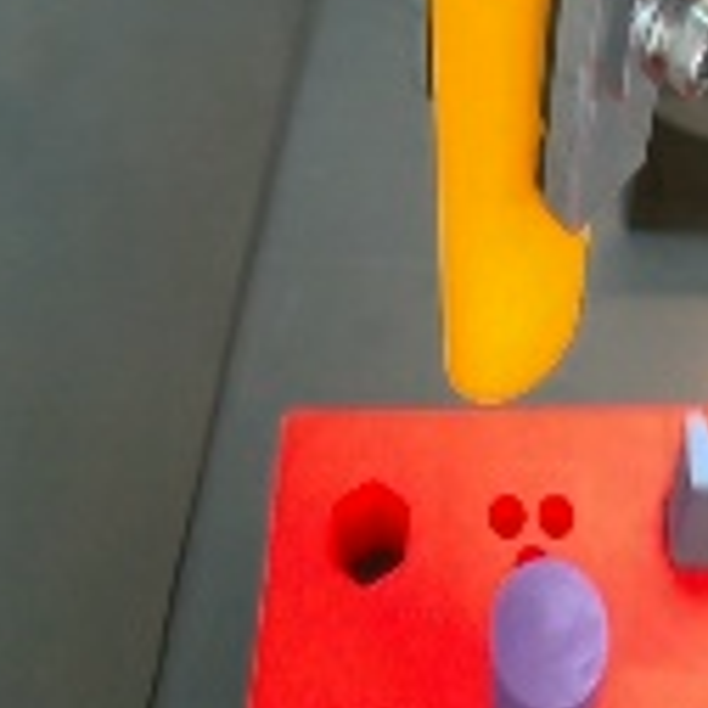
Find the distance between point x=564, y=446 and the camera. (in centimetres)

37.2

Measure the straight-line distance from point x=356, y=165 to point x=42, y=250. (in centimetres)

18.6

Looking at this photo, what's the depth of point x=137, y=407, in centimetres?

42.8

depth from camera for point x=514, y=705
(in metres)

0.236

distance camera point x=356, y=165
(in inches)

20.7

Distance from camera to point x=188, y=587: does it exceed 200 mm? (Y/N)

Y

